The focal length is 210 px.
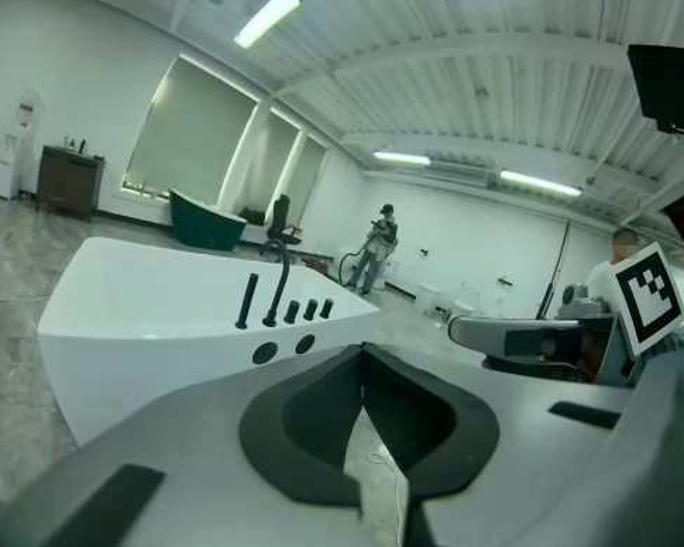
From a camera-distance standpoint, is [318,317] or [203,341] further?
[318,317]

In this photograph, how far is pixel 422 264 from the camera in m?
4.91

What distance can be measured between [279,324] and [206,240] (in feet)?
9.74

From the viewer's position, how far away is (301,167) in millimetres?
4429

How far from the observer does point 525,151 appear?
2132 millimetres

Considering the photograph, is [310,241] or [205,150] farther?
[310,241]

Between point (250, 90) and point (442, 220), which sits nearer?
point (250, 90)

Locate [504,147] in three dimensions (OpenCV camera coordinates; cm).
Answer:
(244.9, -181.2, 231.7)

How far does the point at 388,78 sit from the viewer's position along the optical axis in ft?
6.70

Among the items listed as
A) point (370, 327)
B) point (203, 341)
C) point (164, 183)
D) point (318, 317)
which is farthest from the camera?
point (164, 183)

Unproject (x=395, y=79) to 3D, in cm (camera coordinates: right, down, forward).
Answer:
(69.0, -252.2, 202.6)

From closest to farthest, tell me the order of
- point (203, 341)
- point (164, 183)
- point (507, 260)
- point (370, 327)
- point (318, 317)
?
point (203, 341) < point (318, 317) < point (370, 327) < point (164, 183) < point (507, 260)

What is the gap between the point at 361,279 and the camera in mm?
4344

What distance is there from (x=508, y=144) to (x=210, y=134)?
16.242 ft

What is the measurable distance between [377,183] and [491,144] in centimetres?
346.4

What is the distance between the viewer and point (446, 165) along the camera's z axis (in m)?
3.64

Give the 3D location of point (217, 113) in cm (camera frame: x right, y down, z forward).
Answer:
(-225.8, -271.1, 279.9)

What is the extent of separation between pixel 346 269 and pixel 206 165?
12.380 ft

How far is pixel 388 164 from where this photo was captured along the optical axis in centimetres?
502.3

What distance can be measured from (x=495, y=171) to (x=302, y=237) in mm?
4462

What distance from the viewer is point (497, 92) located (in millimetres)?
1502

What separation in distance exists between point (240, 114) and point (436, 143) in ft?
11.95

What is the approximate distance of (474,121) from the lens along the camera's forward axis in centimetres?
222.4
